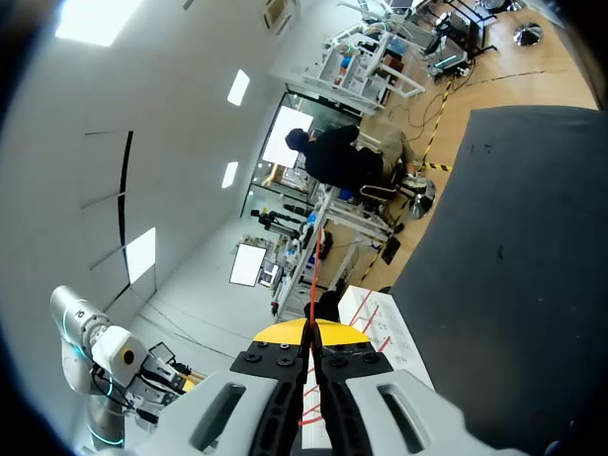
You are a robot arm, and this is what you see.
the depth at the spot at [144, 324]? [feet] Answer: 6.6 feet.
the depth at the spot at [142, 224]? [feet] Answer: 6.6 feet.
the depth at the spot at [290, 53]? [feet] Answer: 11.0 feet.
the depth at the spot at [259, 189]? [feet] Answer: 17.7 feet.
